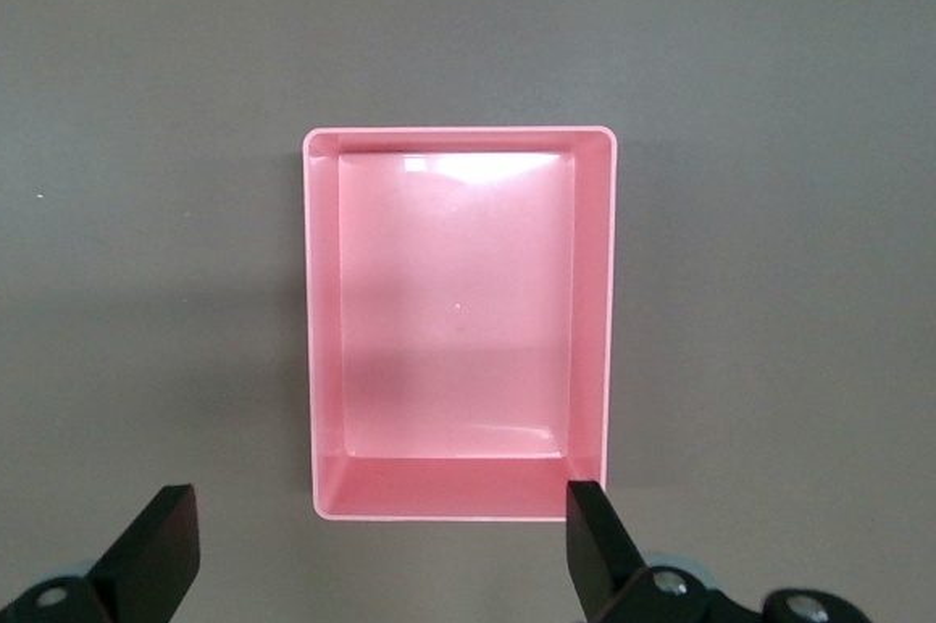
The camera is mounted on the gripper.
gripper pushed 0.3 m where it points... still short of the pink bin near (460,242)?
Options: Yes | No
-> Yes
Is the tool tip left of the pink bin?
Options: Yes | No
-> Yes
